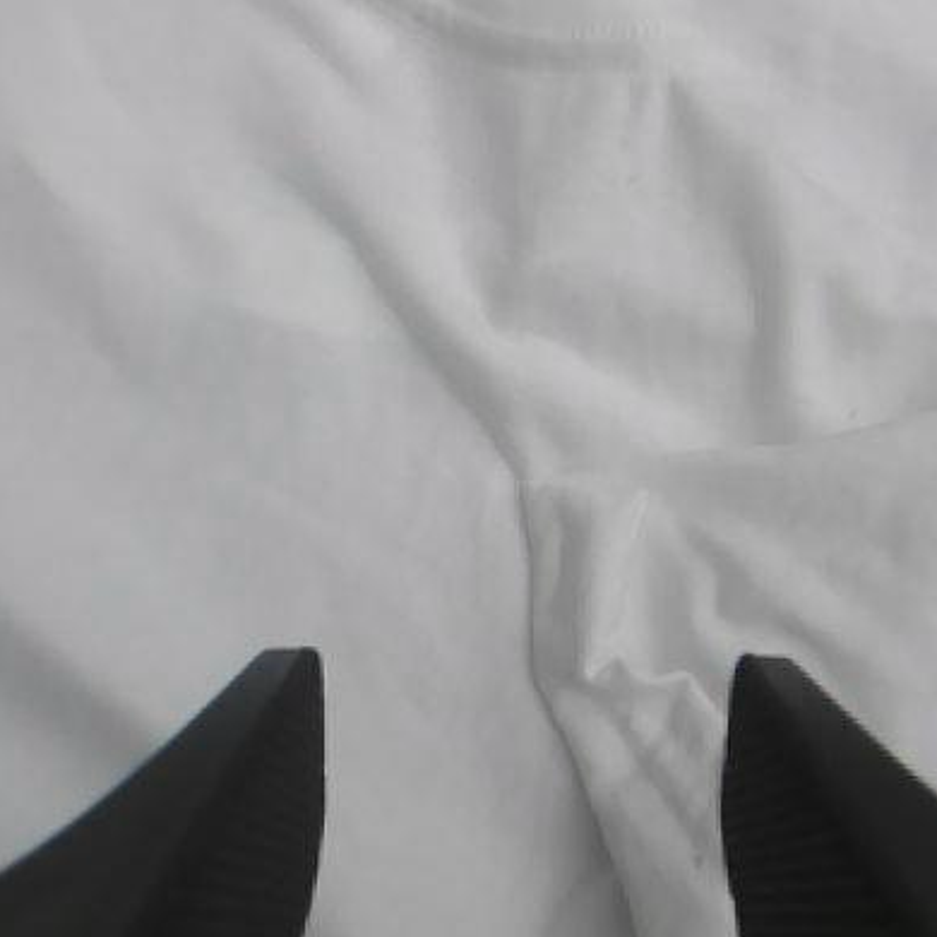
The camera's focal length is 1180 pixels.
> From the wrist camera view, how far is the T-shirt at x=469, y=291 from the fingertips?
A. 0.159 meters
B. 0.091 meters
A
